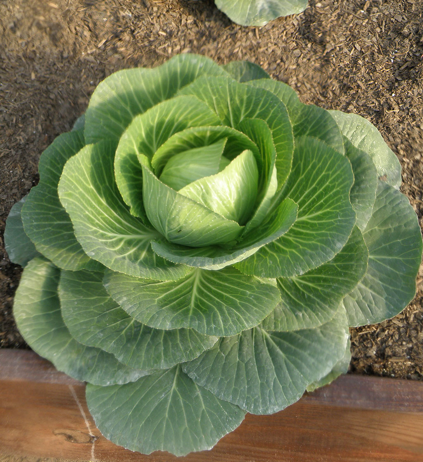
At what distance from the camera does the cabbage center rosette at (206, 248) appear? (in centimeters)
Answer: 68 centimeters
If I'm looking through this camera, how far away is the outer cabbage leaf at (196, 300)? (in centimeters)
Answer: 66 centimeters
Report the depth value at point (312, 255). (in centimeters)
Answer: 61 centimeters
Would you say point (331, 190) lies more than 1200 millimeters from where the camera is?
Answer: no
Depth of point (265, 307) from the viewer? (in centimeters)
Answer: 62 centimeters
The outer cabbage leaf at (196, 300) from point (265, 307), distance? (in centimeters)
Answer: 8 centimeters
